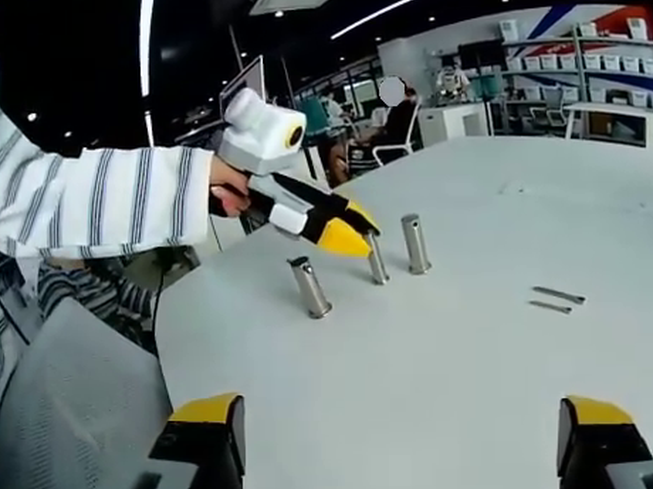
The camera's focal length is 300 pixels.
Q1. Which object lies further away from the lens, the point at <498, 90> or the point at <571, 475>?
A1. The point at <498, 90>.

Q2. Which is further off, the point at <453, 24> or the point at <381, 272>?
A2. The point at <453, 24>.

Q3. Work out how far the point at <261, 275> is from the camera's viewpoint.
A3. 46.0 cm.

